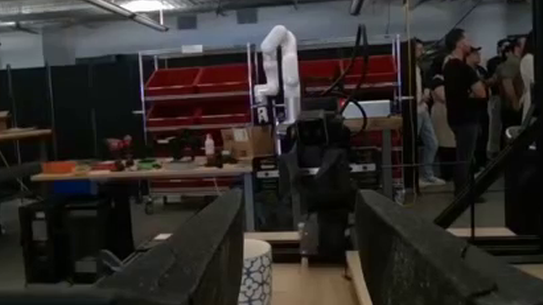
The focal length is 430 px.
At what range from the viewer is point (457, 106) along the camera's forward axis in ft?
11.854

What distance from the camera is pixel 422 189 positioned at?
152.74 inches

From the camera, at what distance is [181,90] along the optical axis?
3959 mm

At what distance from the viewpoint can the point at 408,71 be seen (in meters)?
3.778

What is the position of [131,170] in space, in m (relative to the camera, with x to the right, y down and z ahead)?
(-0.932, 0.121, 2.846)

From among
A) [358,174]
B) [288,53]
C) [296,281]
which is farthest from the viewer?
[288,53]

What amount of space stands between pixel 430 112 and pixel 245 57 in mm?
1837

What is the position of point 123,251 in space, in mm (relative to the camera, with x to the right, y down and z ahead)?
(-1001, 668, 2902)

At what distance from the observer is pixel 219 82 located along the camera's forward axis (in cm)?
397.8

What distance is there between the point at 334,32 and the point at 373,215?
16.352 ft

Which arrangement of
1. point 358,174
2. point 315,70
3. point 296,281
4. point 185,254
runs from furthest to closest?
point 315,70 > point 296,281 > point 358,174 > point 185,254

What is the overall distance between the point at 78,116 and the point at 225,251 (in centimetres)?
438.2

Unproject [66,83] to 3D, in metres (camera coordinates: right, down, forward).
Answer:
(-1.957, -0.658, 4.041)

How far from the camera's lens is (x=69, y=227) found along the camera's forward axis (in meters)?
2.725

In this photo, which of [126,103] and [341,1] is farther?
[341,1]

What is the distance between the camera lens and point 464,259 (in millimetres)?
70

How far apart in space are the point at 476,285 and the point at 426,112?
4031mm

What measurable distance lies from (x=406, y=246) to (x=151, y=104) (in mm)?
4134

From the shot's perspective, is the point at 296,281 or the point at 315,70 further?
the point at 315,70

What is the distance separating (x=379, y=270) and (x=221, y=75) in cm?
398.8

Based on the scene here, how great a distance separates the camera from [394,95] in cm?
364.6

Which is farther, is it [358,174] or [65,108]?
[65,108]

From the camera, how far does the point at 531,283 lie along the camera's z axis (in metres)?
0.064
